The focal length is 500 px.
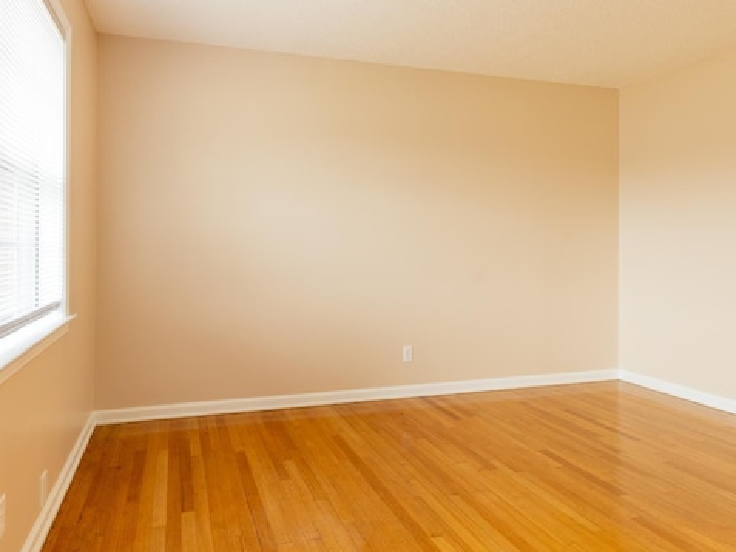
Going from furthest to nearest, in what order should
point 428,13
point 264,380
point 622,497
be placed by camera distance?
point 264,380 > point 428,13 > point 622,497

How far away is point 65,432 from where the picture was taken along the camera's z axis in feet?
7.83

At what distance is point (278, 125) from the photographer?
11.8 feet

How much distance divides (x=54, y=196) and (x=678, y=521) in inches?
122

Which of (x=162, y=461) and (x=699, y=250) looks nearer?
(x=162, y=461)

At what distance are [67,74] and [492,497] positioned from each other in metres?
2.87

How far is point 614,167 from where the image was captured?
15.2 ft

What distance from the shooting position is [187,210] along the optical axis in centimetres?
341

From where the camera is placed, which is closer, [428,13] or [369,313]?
[428,13]

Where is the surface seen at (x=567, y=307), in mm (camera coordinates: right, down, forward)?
(1730, 273, 4514)

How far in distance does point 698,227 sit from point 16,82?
4.45 meters

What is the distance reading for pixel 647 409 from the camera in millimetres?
3807

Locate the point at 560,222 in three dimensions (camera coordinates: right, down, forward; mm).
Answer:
(1664, -466, 4466)

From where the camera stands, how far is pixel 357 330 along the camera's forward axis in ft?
12.7

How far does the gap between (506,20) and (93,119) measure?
2682 mm

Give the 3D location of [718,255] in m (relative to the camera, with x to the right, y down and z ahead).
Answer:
(2.59, -0.16, 3.88)

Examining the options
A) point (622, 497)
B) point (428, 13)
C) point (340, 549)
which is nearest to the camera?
point (340, 549)

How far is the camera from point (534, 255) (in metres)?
4.40

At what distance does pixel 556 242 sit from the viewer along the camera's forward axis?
4.46m

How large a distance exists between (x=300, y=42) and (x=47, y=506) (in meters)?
3.04

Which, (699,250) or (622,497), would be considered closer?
(622,497)

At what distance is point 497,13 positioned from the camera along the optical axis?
10.2ft

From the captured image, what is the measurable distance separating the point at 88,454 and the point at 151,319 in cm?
92
